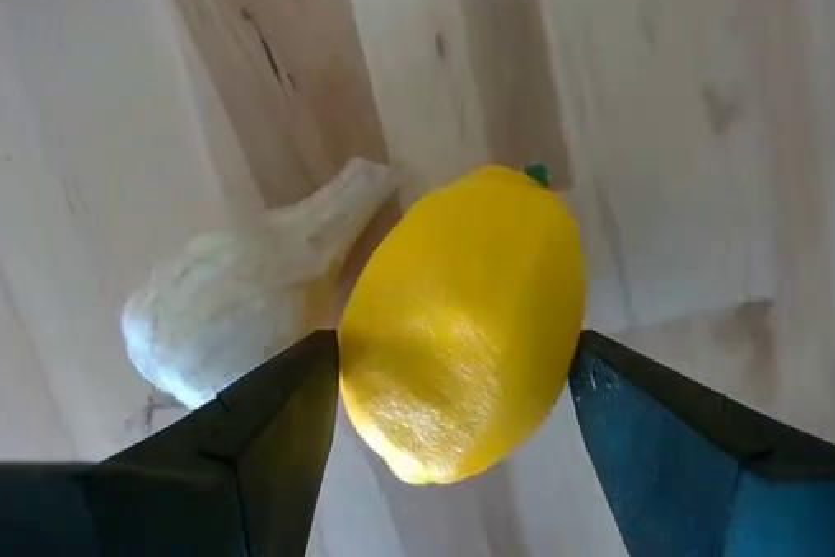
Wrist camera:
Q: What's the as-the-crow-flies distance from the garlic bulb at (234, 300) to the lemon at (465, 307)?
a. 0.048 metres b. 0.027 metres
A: a
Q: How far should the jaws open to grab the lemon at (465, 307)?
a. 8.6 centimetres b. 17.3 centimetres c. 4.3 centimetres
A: c
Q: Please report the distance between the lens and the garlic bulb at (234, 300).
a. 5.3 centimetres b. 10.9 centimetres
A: b
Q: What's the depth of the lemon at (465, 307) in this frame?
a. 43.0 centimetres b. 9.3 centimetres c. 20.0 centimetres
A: b
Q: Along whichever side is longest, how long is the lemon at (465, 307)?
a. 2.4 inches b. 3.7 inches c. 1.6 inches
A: a
